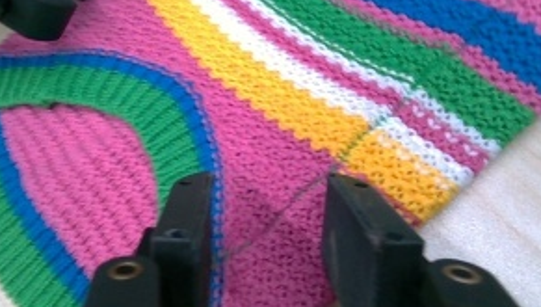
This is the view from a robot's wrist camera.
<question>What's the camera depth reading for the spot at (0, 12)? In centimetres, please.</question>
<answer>Roughly 13.1 cm.</answer>
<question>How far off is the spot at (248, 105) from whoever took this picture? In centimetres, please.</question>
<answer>Roughly 13.3 cm.</answer>
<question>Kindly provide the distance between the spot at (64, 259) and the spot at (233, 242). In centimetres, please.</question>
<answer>Roughly 6.1 cm.</answer>
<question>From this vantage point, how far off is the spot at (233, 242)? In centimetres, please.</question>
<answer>Roughly 9.6 cm.</answer>
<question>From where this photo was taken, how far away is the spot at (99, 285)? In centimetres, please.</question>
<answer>Roughly 5.9 cm.</answer>
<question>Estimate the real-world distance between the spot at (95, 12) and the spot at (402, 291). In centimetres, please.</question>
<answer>Roughly 15.0 cm.</answer>
